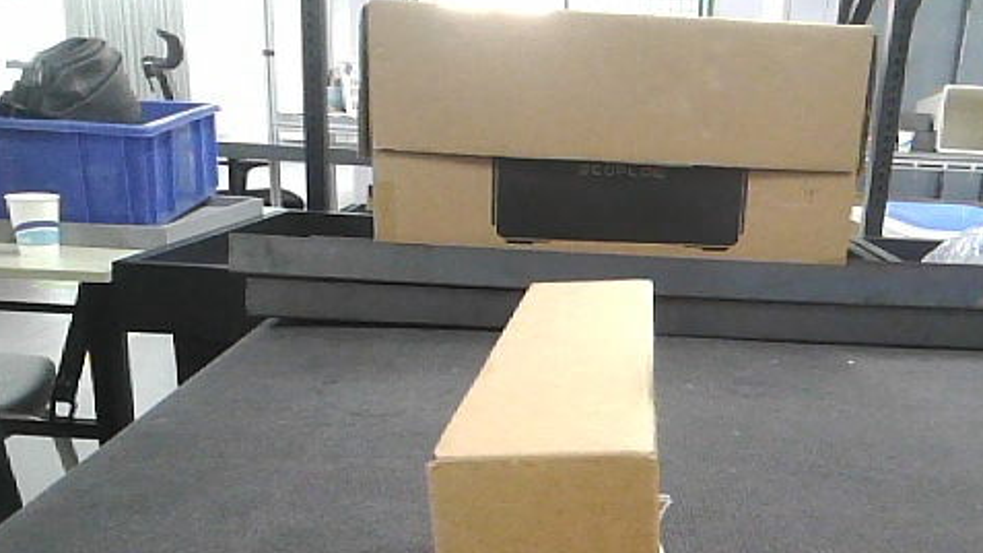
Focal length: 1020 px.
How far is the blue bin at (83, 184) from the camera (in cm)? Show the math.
Physical size ≈ 15.2 cm
Edge pixels: (82, 122), (84, 223)
Size in pixels = sqrt((84 - 82)^2 + (223 - 122)^2) = 101 px
Depth = focal length * physical size / size in pixels = 1020 * 15.2 / 101 = 153.5 cm
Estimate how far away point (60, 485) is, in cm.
60.0
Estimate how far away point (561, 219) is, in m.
0.99
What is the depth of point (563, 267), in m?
0.97
